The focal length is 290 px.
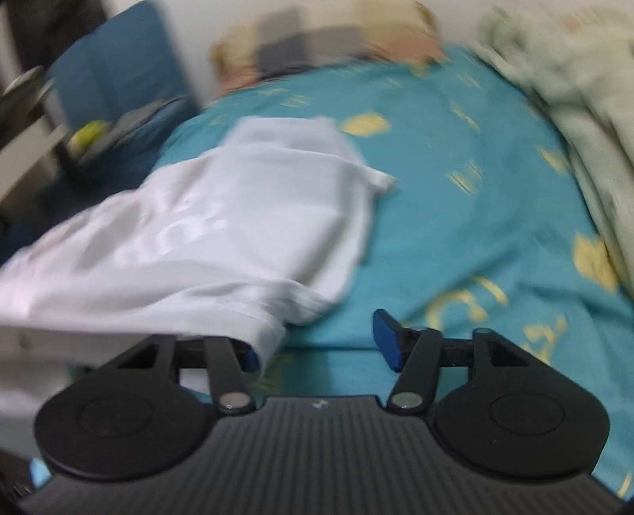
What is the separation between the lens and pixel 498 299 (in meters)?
0.18

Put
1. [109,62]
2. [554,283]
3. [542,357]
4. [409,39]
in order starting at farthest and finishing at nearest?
1. [109,62]
2. [409,39]
3. [554,283]
4. [542,357]

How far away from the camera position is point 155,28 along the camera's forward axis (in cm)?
83.6

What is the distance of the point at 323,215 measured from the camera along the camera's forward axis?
0.22 metres

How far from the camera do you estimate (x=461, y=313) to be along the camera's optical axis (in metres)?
0.18

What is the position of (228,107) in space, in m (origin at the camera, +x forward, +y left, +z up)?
(0.674, 0.241, 0.361)

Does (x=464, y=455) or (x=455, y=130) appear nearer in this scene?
(x=464, y=455)

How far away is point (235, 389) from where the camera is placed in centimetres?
6.1

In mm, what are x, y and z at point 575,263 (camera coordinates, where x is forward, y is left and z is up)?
(192, -229, -15)

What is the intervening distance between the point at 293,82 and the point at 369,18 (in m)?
0.39

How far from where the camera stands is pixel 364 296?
20.2 cm

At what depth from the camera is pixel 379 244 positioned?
9.79 inches

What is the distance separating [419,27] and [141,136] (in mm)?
978

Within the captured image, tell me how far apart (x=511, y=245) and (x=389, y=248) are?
103 millimetres

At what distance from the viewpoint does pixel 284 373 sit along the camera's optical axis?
0.602 ft

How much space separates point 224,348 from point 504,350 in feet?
0.29

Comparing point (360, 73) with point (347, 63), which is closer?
point (360, 73)
